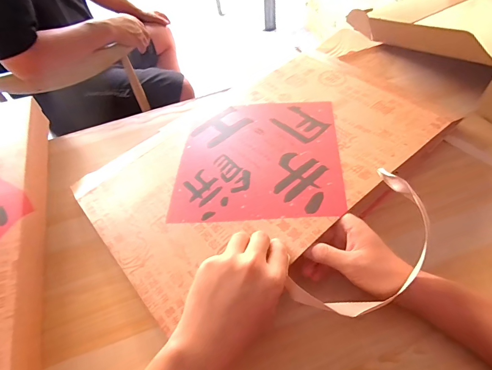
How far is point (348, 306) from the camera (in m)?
0.352
